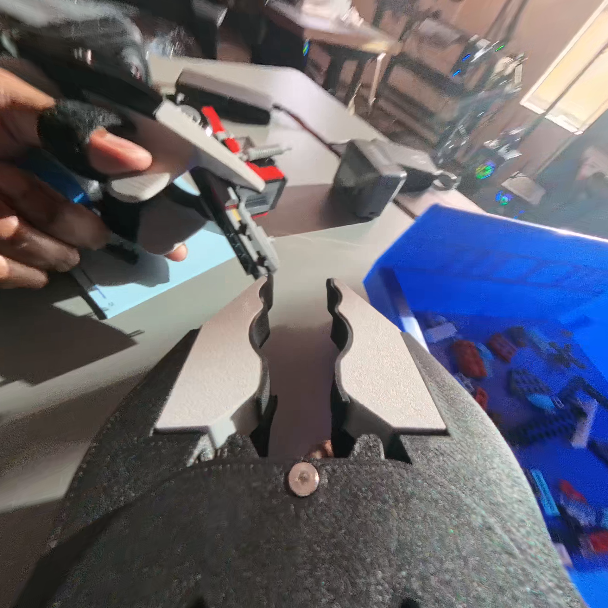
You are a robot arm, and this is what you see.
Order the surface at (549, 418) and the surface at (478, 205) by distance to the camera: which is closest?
The surface at (549, 418)

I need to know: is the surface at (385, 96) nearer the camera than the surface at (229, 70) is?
No

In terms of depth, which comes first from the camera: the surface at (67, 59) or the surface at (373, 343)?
The surface at (373, 343)

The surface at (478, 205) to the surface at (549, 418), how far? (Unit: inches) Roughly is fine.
94 inches

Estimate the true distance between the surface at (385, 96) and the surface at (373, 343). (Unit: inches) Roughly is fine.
133 inches

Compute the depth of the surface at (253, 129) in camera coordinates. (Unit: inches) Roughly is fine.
14 inches

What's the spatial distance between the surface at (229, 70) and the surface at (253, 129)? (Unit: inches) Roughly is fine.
8 inches

